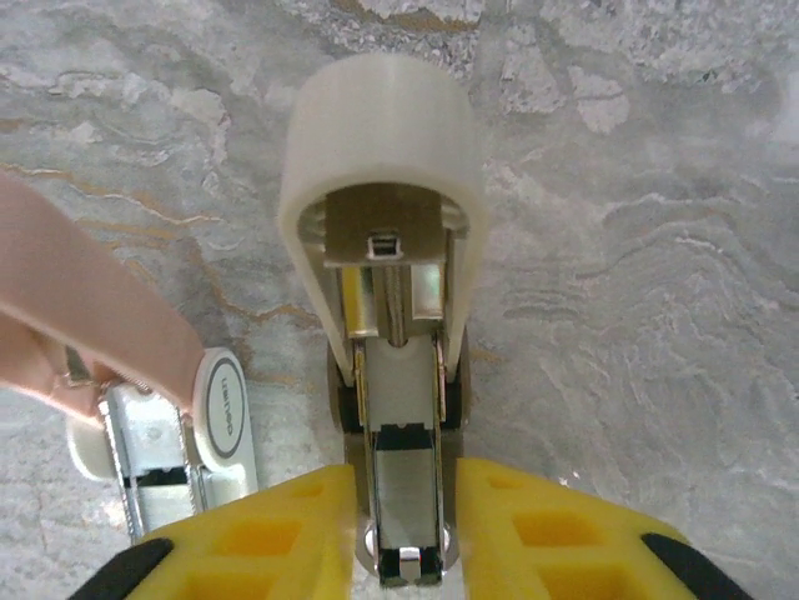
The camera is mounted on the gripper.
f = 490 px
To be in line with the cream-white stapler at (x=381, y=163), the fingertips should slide 0.1 in left.
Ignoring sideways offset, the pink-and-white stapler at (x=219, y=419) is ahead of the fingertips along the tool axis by 0.4 in.
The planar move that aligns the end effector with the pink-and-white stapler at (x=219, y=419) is 1.5 in left and 0.3 in up.
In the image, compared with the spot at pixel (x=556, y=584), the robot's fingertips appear higher.
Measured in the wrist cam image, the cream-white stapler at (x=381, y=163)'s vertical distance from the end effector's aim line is 2.5 in up.
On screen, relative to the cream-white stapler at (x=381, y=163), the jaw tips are lower.
